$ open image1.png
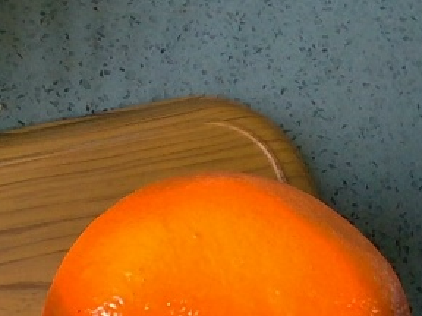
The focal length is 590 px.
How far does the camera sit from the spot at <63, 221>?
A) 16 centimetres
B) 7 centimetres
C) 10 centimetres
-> A
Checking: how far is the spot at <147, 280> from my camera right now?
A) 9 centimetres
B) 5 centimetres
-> A
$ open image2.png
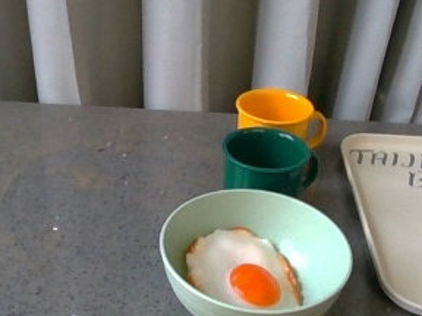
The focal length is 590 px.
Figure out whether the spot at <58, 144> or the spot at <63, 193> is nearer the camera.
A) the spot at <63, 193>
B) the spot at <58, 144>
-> A
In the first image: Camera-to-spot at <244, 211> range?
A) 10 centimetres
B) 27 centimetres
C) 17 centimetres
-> A
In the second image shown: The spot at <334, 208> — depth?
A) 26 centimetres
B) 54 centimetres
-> B
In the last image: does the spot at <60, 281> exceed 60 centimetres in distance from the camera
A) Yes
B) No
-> B
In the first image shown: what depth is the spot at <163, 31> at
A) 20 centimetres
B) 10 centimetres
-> A
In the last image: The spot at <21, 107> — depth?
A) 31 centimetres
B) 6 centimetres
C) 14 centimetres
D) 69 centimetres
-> D
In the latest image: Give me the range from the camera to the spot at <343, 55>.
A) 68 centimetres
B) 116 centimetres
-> A
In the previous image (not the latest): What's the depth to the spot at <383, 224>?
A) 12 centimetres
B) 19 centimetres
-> B
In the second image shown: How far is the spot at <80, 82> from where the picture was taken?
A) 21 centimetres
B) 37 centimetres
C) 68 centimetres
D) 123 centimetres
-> C
